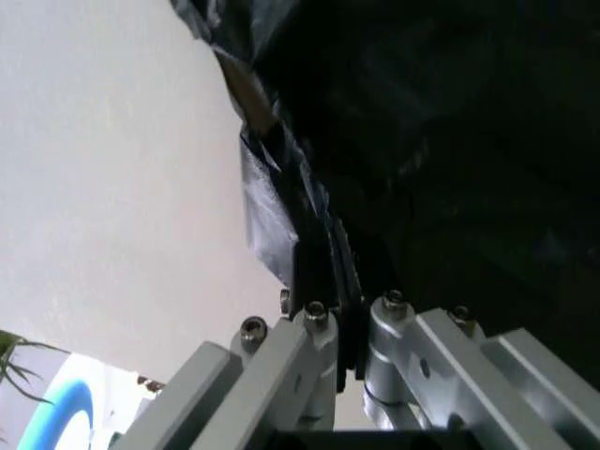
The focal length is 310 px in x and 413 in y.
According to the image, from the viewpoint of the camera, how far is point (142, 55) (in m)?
0.212

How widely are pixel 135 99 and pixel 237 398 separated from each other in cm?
22.6

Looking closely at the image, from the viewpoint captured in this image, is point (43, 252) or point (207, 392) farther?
point (43, 252)

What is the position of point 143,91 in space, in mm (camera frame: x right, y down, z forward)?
(-115, -76, 227)

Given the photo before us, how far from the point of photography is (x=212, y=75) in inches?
8.34

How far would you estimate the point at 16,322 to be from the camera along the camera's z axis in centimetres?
49.8

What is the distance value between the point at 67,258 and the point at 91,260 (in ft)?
0.116

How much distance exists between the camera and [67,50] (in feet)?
0.721

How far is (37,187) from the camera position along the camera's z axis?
1.013 ft

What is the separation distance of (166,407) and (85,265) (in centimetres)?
38.5

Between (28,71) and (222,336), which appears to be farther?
(222,336)

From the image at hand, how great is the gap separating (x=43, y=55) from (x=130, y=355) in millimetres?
379

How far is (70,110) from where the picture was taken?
248 mm

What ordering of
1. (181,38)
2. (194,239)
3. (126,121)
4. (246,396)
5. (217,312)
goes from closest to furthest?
1. (246,396)
2. (181,38)
3. (126,121)
4. (194,239)
5. (217,312)

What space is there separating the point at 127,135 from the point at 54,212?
0.485 ft

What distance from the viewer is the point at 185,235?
1.017 ft

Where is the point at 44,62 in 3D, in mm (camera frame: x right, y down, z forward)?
(-191, -93, 228)

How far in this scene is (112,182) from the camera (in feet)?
0.937

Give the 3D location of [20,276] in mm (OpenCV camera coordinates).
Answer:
(-382, 51, 415)

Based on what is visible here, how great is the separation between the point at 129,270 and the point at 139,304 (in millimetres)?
55

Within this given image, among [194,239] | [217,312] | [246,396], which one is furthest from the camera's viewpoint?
[217,312]

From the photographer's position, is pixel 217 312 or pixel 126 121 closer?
pixel 126 121

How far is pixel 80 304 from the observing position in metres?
0.428
